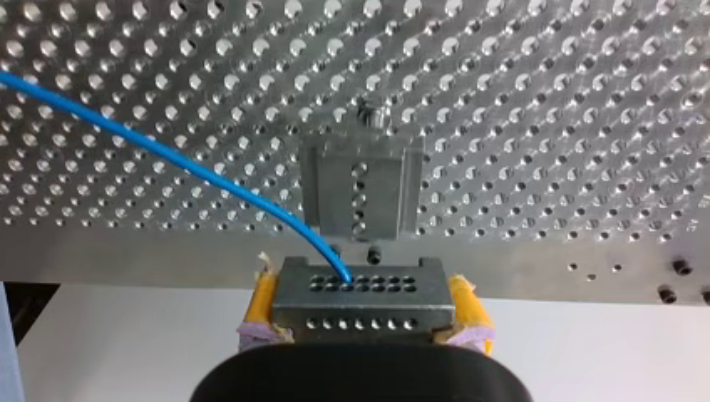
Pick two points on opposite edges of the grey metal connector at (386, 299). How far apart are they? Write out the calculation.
Physical size ≈ 4.4 cm
Endpoints: (273, 298), (453, 300)
Size in pixels = sqrt((453 - 273)^2 + (300 - 298)^2) = 180 px
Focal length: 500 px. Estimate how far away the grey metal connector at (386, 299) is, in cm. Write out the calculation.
Distance from the camera = focal length * physical size / size in pixels = 500 * 4.4 / 180 = 12.2 cm
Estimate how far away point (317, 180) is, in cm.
18.5
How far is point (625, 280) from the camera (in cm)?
36.0
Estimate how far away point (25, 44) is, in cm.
28.0
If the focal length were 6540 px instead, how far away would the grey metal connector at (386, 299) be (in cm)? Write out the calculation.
Distance from the camera = focal length * physical size / size in pixels = 6540 * 4.4 / 180 = 159.9 cm
